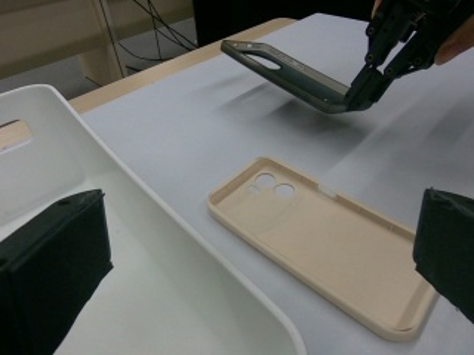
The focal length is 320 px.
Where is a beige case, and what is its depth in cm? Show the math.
Position in the image: (325, 247)
Edge pixels: (237, 175), (430, 307)
Apparent size = √((430 − 237)² + (307 − 175)²) = 234 px
True size ≈ 17.0 cm
Depth = focal length × true size / apparent size = 320 × 17.0 / 234 = 23.2 cm
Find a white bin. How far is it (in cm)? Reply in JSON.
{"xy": [144, 200], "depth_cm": 16.5}
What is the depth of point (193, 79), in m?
0.462
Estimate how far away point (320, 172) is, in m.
0.298
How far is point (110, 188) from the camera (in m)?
0.229
